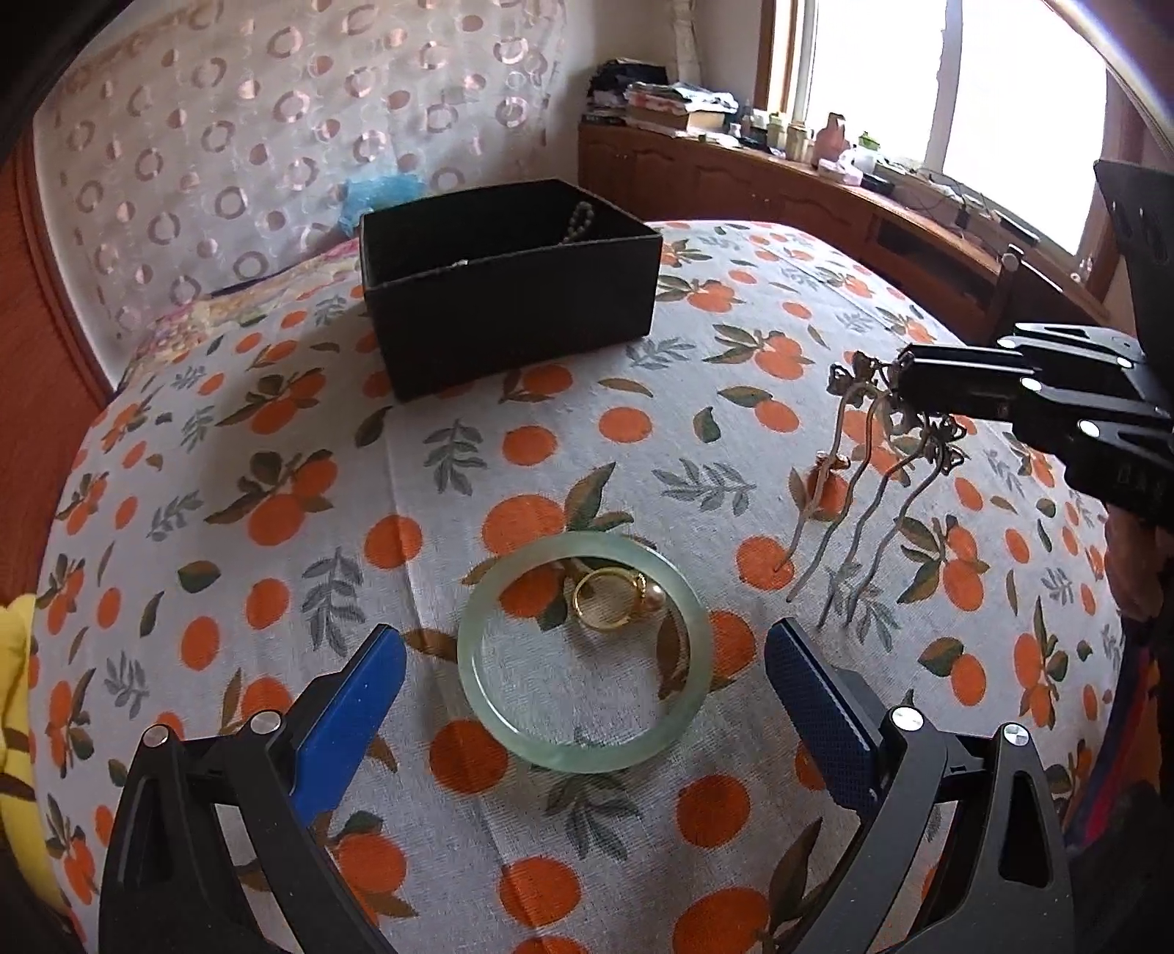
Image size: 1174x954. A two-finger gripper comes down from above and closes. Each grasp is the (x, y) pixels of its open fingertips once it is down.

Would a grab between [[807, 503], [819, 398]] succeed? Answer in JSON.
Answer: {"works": false, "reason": "slips"}

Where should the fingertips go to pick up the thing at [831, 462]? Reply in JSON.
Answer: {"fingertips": [[825, 510], [832, 404]]}

